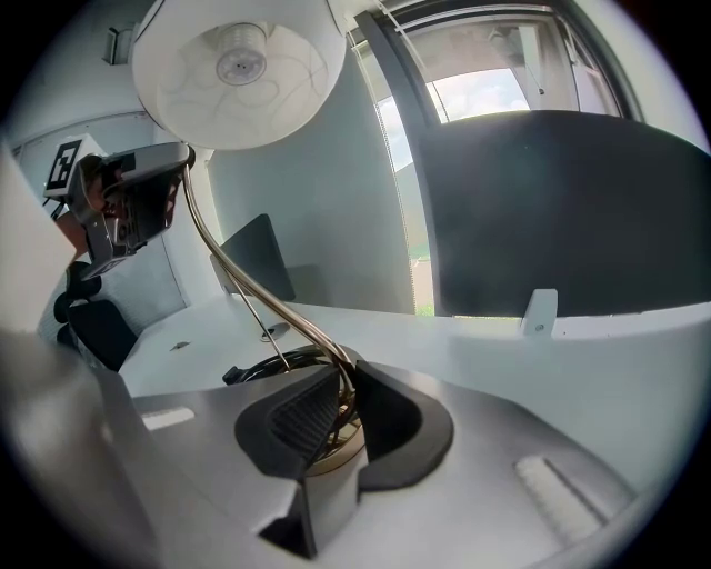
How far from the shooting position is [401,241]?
399 millimetres

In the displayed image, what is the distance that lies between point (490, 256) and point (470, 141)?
4.87 inches

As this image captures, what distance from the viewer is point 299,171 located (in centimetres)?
47.6

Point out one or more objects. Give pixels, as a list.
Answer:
- brass stem (240, 278)

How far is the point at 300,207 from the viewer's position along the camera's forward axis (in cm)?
52.7

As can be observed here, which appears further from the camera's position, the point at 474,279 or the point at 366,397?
the point at 474,279

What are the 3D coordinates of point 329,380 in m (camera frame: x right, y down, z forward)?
(-0.015, 0.057, 0.087)

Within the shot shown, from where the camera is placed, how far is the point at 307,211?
0.519 m

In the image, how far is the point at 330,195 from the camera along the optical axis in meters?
0.454

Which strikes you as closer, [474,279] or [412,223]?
[474,279]

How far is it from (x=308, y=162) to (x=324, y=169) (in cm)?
7.4

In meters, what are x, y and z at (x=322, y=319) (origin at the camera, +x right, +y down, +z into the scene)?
(-0.065, 0.078, 0.329)

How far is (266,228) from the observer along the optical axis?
0.361 meters

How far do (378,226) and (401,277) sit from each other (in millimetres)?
146

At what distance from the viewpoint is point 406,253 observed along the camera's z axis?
1.322 feet

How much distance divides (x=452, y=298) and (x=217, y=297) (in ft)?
3.765

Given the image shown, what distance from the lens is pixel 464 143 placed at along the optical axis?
12.4cm

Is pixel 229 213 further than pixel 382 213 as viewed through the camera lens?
Yes
